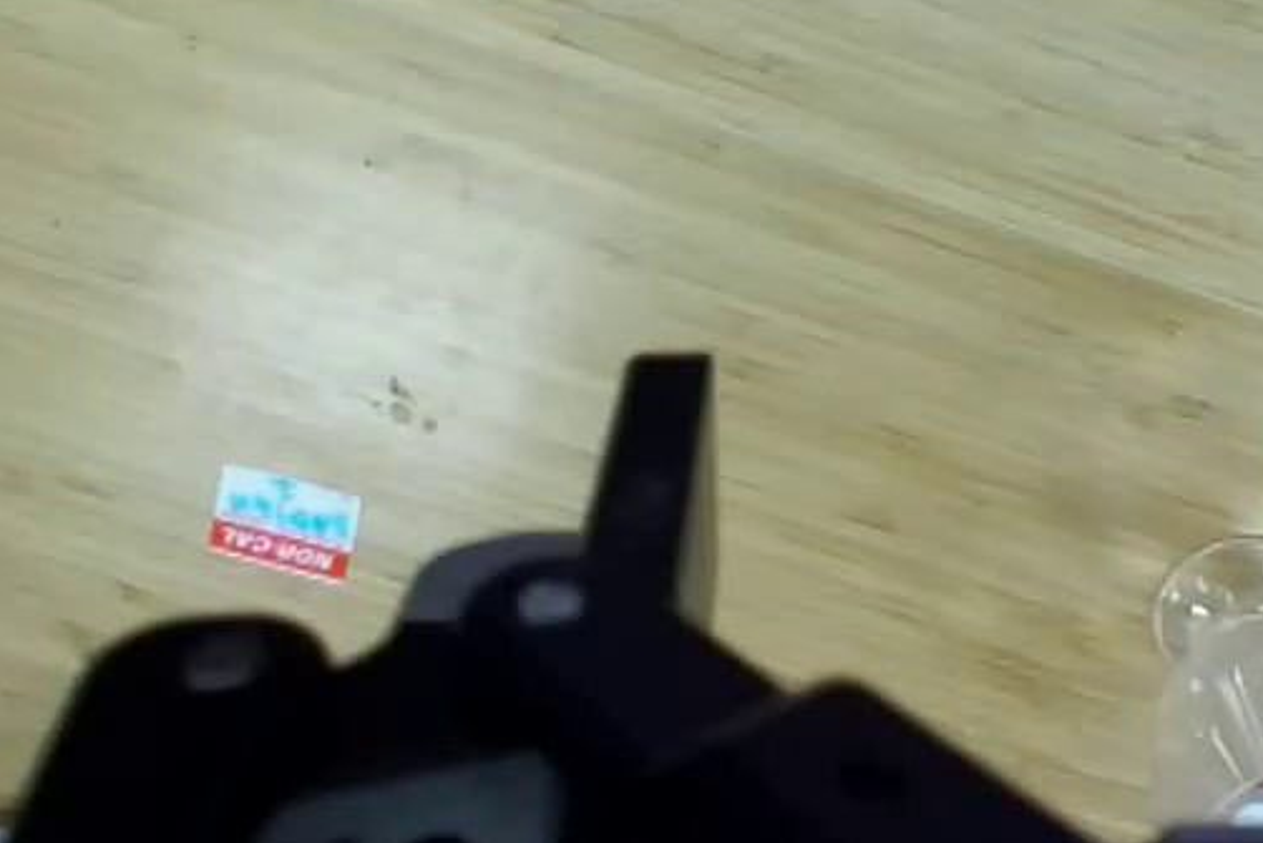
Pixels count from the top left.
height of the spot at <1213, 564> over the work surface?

about 0.000 metres

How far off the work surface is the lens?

about 0.576 metres

